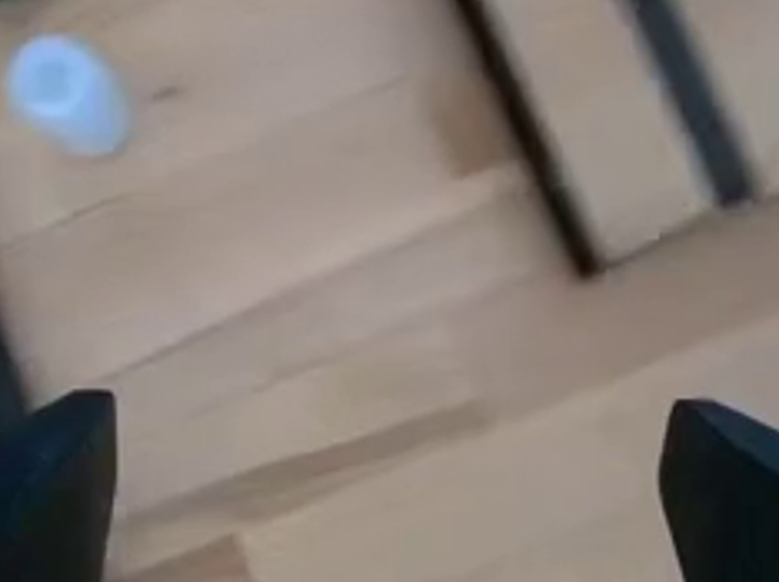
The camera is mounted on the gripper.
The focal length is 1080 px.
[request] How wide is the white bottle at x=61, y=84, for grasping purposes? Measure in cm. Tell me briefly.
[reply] Edge to edge, the white bottle at x=61, y=84 spans 3.2 centimetres.
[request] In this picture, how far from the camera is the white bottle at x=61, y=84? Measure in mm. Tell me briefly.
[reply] The white bottle at x=61, y=84 is at a depth of 390 millimetres.
